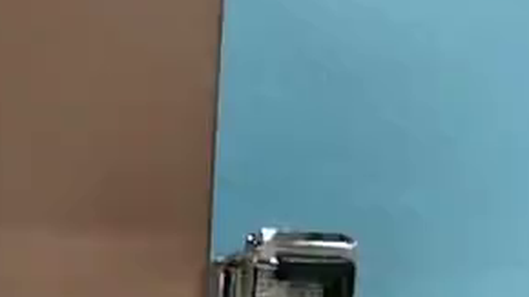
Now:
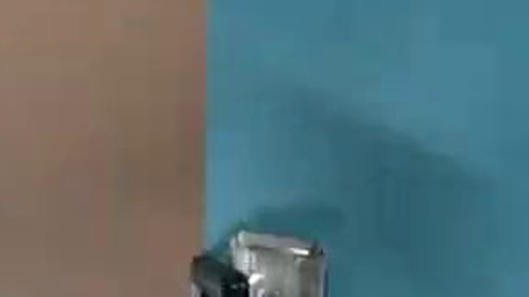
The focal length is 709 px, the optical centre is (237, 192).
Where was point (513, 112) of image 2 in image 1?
out of view
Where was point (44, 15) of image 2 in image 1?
out of view
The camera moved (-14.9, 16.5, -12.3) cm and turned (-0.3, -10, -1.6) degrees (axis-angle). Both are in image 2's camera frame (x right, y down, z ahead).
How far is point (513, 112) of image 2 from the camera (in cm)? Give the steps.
Match in image 1: out of view, so can't triangulate
Depth ≈ 18.1 cm
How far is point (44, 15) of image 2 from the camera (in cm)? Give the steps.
Match in image 1: out of view, so can't triangulate
Depth ≈ 32.0 cm
